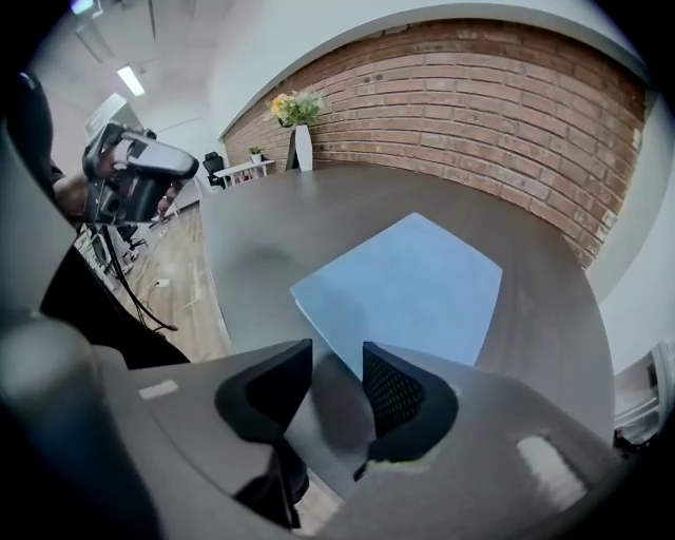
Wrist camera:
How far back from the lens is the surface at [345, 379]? The surface at [345, 379] sits about 10.2 centimetres away.
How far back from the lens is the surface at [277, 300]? The surface at [277, 300] sits about 15.8 centimetres away.
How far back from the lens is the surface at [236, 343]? The surface at [236, 343] sits about 12.2 centimetres away.
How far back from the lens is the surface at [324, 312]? The surface at [324, 312] sits about 13.5 centimetres away.
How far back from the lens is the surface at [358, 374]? The surface at [358, 374] sits about 10.1 centimetres away.
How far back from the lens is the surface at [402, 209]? The surface at [402, 209] sits about 30.9 centimetres away.
